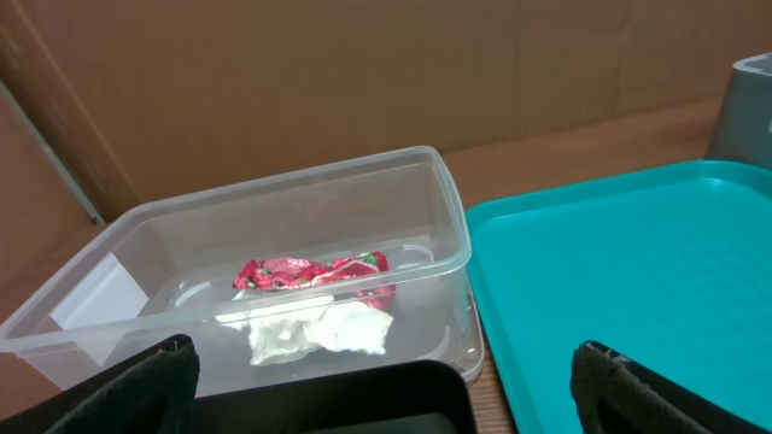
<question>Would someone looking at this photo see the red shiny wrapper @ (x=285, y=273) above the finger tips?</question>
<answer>Yes</answer>
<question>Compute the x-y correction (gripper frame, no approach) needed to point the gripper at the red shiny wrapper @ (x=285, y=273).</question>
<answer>Left: 9.1 centimeters, down: 12.8 centimeters</answer>
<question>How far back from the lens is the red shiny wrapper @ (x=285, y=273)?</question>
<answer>About 35.4 centimeters</answer>
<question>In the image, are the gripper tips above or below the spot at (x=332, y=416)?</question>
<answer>Above</answer>
